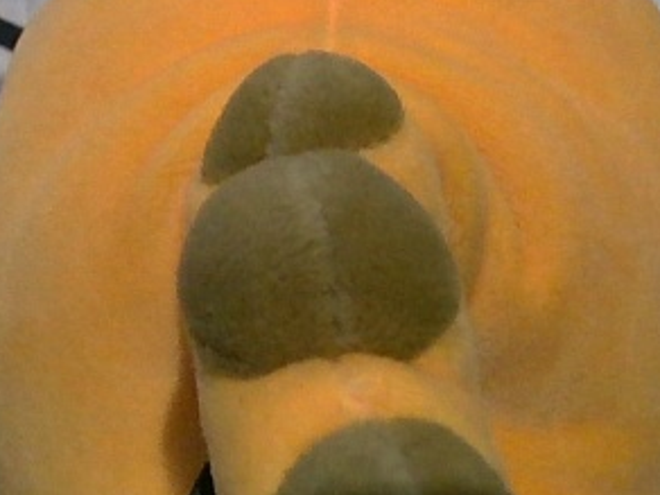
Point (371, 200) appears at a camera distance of 7.1 centimetres.
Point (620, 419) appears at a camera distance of 12.0 centimetres.
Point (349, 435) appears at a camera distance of 6.5 centimetres.
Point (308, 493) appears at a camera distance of 6.4 centimetres.
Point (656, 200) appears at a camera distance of 13.5 centimetres.
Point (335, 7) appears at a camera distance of 12.7 centimetres.
